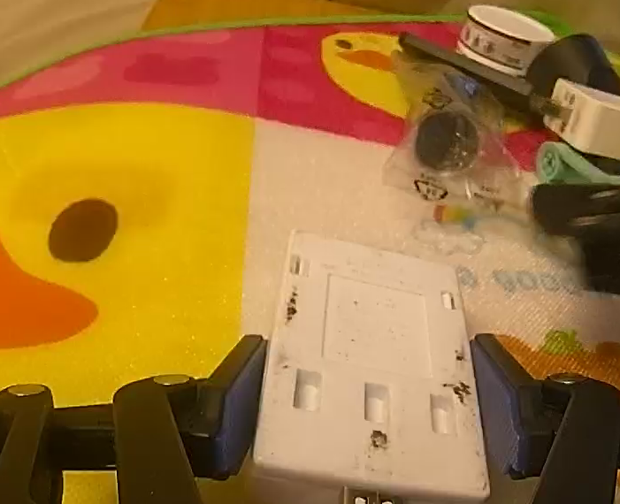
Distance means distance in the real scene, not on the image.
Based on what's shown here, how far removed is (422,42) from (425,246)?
0.157m

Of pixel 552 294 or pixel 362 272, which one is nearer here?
pixel 362 272

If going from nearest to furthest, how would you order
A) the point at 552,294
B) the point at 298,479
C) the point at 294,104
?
1. the point at 298,479
2. the point at 552,294
3. the point at 294,104

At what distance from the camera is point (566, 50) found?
1.069 feet

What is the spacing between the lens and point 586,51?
325mm

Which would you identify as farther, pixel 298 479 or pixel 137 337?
pixel 137 337

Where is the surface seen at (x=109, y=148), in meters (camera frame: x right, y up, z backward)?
(-0.078, 0.039, -0.246)

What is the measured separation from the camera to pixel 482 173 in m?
0.271

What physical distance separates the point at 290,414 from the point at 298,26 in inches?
12.34

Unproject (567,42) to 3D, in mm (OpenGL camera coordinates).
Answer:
(139, 112, -327)

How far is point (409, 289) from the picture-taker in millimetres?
160

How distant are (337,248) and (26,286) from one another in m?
0.093

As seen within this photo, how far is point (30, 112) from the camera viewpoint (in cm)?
27.0

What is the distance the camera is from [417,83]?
32.2cm

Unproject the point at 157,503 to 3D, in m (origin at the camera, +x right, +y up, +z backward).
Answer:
(-0.018, -0.029, -0.072)

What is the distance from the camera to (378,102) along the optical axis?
1.055ft

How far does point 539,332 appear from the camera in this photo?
20.8cm

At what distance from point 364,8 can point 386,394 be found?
0.405 meters

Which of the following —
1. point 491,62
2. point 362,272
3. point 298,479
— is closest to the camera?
point 298,479

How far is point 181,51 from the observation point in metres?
0.328

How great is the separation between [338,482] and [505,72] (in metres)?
0.296

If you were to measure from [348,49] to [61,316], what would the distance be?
0.833 ft

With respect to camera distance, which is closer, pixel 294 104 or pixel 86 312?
pixel 86 312
